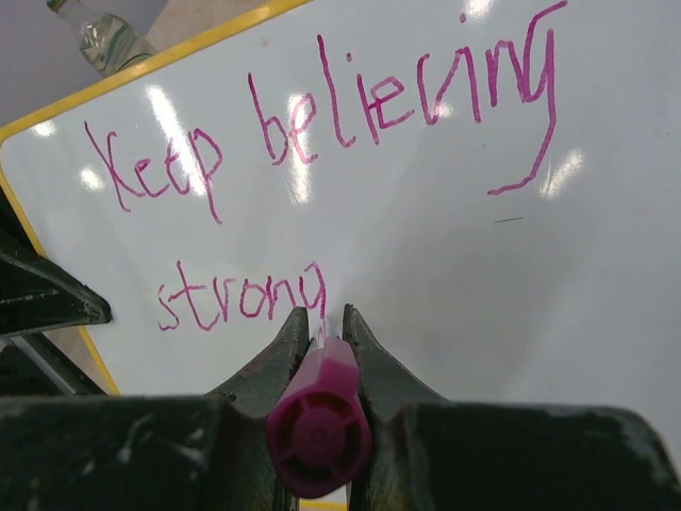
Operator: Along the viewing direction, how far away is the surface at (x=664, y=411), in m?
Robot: About 0.181 m.
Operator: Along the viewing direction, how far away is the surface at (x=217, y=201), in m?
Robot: About 0.212 m.
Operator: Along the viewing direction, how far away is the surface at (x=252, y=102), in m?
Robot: About 0.185 m.
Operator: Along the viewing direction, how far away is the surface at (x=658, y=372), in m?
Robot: About 0.177 m.
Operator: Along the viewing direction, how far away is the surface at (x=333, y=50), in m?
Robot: About 0.166 m.
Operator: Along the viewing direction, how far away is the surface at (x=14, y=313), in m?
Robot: About 0.279 m.
